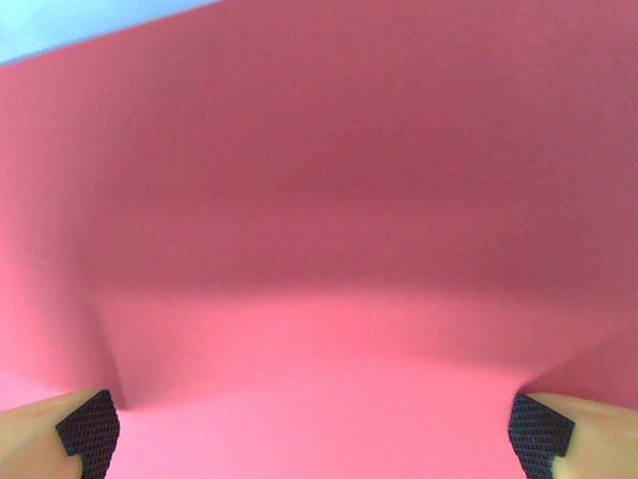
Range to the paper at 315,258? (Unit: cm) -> 8.1 centimeters
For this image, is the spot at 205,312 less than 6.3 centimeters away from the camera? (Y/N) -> N
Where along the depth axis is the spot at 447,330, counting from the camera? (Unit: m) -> 0.084 meters
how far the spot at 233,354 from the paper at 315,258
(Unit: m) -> 0.031 meters
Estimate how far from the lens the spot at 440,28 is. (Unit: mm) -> 64 millimeters
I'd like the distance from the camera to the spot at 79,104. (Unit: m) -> 0.075 meters
